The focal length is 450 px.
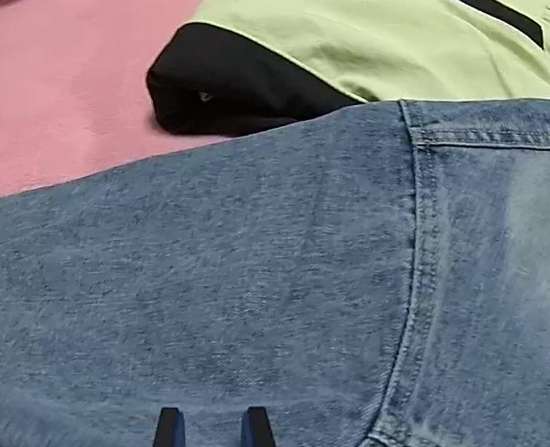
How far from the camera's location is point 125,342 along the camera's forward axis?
0.18m

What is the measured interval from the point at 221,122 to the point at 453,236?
5.59 inches

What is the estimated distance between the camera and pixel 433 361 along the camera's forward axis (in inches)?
6.00

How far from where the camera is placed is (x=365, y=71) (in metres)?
0.24

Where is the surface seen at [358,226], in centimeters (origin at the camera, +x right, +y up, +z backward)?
(3.6, -0.1, -19.2)

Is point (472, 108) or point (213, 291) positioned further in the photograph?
point (472, 108)

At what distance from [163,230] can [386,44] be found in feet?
0.56

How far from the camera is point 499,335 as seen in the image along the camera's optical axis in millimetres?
157

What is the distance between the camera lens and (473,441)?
0.13 meters

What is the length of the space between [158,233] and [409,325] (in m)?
0.13

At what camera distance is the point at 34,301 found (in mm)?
195

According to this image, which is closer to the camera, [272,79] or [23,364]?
[23,364]

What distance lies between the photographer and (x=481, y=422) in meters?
0.14

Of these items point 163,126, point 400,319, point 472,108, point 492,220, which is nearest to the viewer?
point 400,319

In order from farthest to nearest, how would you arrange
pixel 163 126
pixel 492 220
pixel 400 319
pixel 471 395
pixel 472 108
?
pixel 163 126 > pixel 472 108 > pixel 492 220 > pixel 400 319 > pixel 471 395

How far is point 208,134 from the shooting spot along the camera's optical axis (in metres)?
0.26

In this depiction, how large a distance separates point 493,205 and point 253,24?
170 millimetres

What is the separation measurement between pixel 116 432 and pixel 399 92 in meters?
0.22

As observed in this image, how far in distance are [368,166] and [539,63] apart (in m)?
0.17

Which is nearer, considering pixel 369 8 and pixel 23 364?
pixel 23 364

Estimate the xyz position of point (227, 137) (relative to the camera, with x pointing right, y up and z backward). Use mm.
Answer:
(-26, 50, -252)

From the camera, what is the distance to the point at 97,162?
25.8 centimetres

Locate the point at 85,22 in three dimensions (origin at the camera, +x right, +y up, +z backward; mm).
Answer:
(-190, 225, -411)
